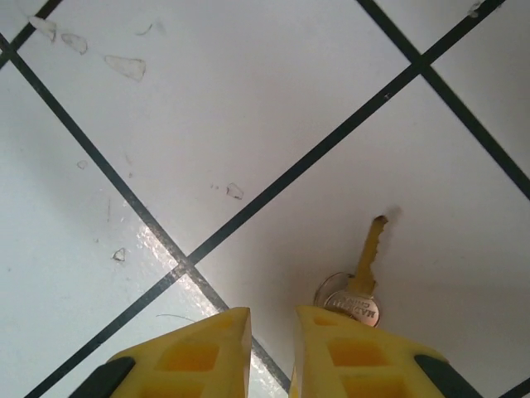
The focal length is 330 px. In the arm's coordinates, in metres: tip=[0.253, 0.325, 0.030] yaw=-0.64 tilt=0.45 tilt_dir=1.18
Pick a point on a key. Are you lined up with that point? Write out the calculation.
Key: at (360, 279)
Going straight down, the gripper lands at: (277, 301)
Gap right in the picture ~ 0.028 m
Gap up in the picture ~ 0.008 m
Picture right, in the arm's axes = (cos(yaw), sin(yaw)) = (cos(-0.64), sin(-0.64)) = (0.802, -0.597)
Picture up, in the arm's axes = (-sin(yaw), cos(yaw)) = (0.597, 0.802)
Move = gap right * picture right + gap up * picture up = 0.028 * (0.802, -0.597) + 0.008 * (0.597, 0.802) = (0.027, -0.010) m
Target = tip + move = (0.253, 0.325) + (0.027, -0.010) = (0.280, 0.315) m
Length of the move = sqrt(0.027**2 + (-0.010)**2) = 0.029 m
Lined up (within 0.02 m)? 0.029 >= 0.02, so no
